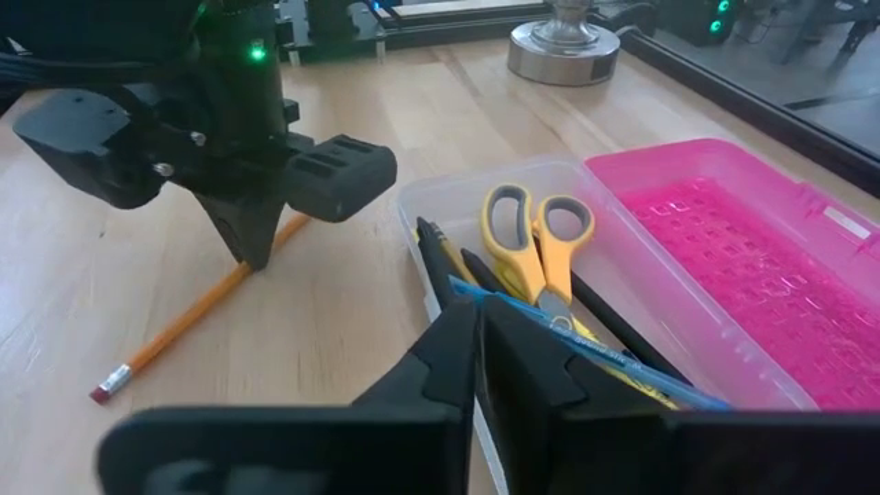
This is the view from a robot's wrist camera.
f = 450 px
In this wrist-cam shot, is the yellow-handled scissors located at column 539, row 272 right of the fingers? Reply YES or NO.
YES
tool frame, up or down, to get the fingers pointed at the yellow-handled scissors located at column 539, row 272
Down
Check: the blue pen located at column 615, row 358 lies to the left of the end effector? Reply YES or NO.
NO
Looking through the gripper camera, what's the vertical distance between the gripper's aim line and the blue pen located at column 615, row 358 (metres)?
Down 0.074 meters
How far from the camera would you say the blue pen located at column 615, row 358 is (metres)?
0.222 meters
